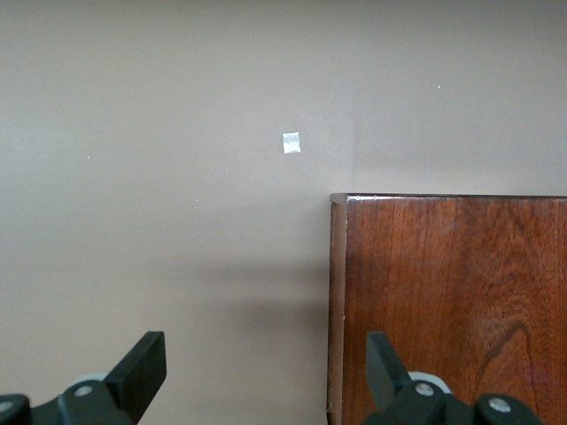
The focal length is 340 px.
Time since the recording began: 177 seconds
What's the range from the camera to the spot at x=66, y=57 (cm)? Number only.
52
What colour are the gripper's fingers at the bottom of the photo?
Black
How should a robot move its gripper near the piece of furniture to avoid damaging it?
Slowly, without scraping its surface
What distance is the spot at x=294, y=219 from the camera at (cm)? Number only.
51
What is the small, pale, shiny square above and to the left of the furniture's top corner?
It looks like a small piece of tape or a sticker on the wall.
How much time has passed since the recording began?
177 seconds
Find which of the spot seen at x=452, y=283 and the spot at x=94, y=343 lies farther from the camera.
spot at x=94, y=343
